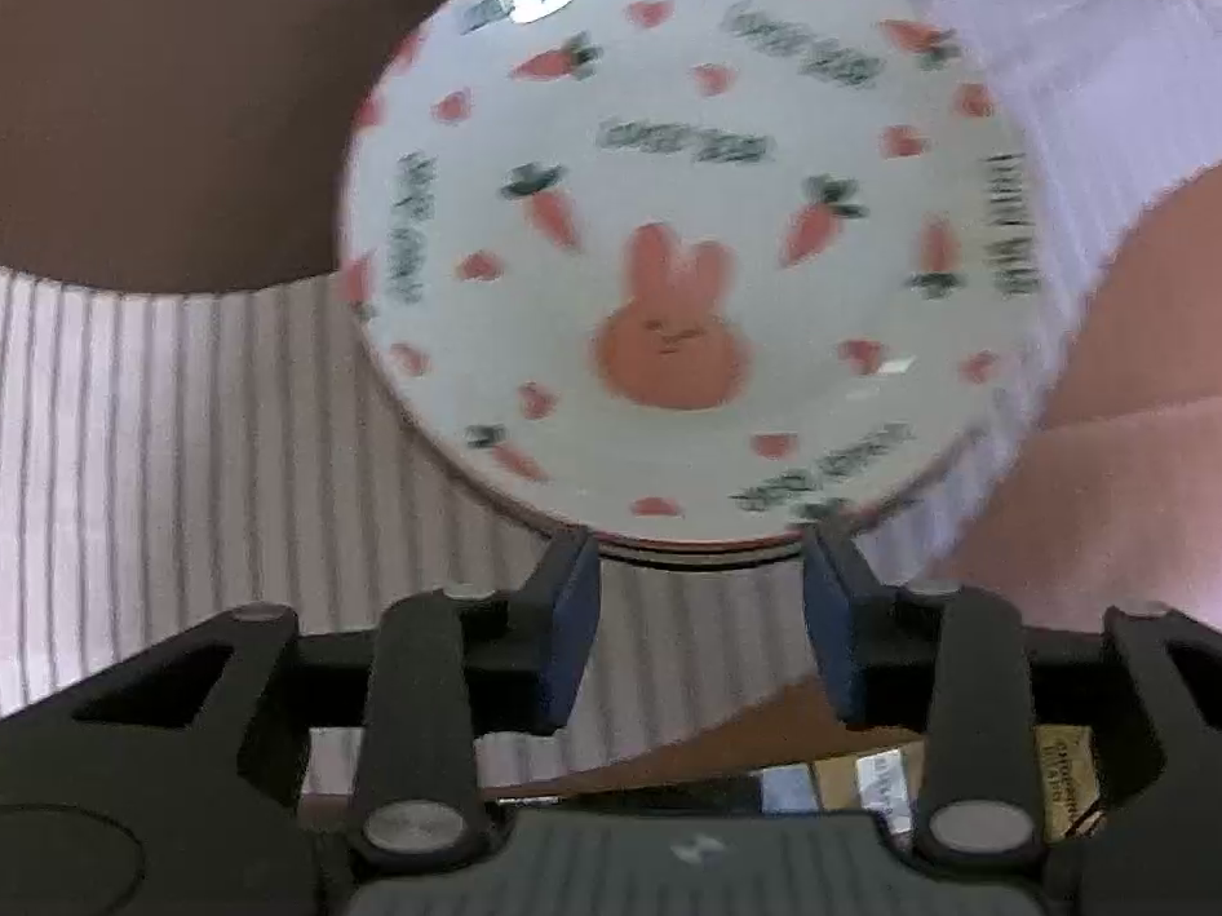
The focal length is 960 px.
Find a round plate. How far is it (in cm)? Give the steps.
Pixel: (691, 228)
Edges: (364, 108), (1002, 363)
Span in the image = √((1002 − 364)² + (363 − 108)²) = 687 px
True span ≈ 19.6 cm
Depth = focal length × true span / span in the image = 960 × 19.6 / 687 = 27.4 cm
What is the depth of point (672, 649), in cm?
27.2
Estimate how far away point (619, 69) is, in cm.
29.5
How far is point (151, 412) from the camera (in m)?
0.28
